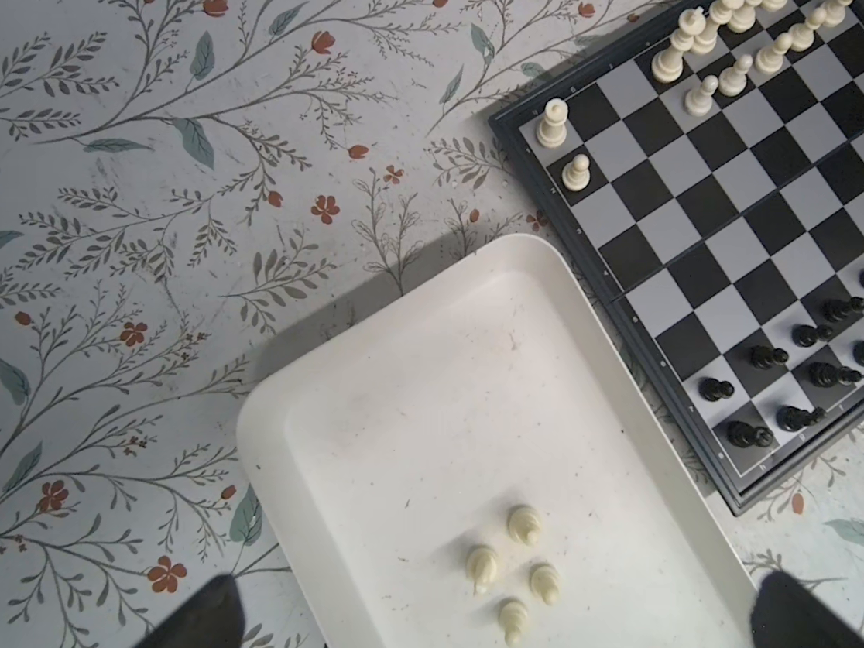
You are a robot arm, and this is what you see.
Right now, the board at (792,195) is 295 millimetres from the gripper tips.
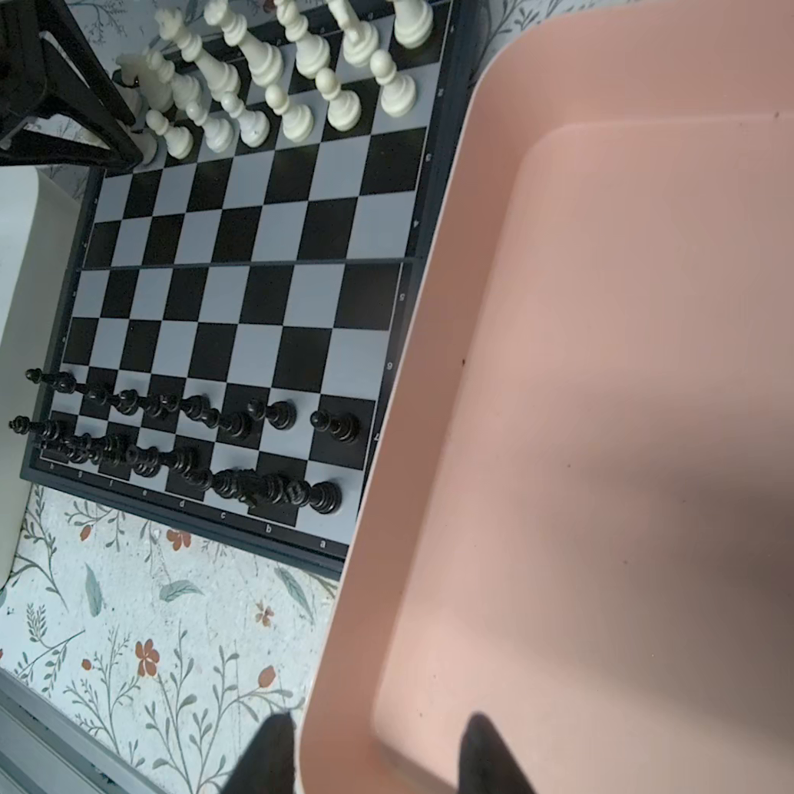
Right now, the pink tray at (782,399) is 159 millimetres from the gripper tips.
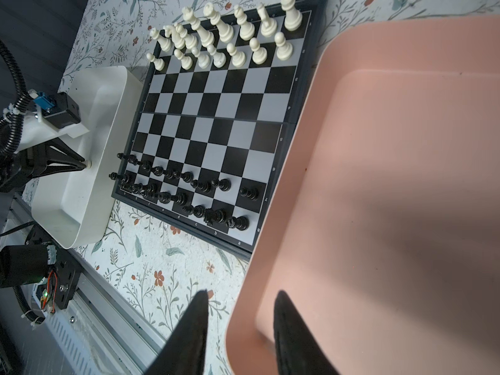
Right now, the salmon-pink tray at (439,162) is 170 millimetres from the gripper tips.
